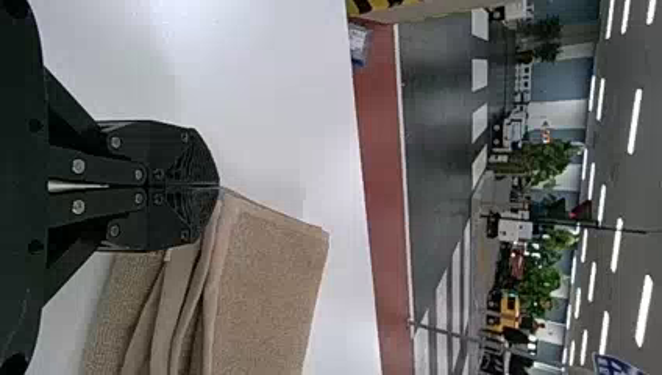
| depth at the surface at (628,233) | 642.3 centimetres |
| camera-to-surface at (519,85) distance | 1237.2 centimetres |
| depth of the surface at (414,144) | 338.8 centimetres |
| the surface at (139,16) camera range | 24.3 centimetres |
